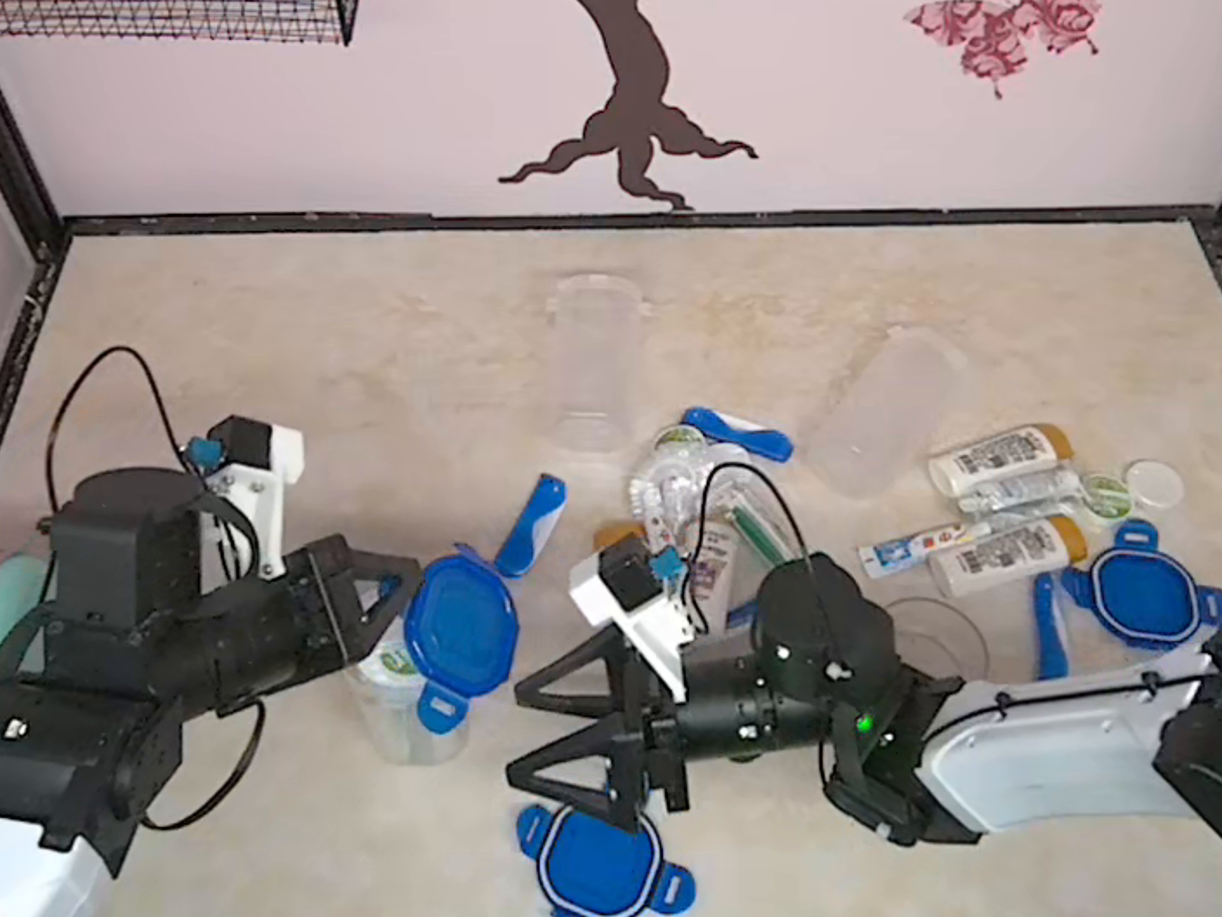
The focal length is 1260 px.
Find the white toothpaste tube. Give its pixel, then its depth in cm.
(877, 558), 99.6 cm
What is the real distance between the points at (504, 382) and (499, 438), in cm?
5.8
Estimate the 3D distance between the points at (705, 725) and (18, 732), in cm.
36.8
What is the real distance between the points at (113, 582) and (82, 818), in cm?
10.1
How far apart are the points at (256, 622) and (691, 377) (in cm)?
55.7
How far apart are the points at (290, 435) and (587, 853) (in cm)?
37.2
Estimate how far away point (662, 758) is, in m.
0.695
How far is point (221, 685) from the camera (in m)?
0.618
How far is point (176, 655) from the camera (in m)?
0.600
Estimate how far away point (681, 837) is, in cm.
86.4
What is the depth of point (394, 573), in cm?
73.4
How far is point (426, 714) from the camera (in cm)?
72.8
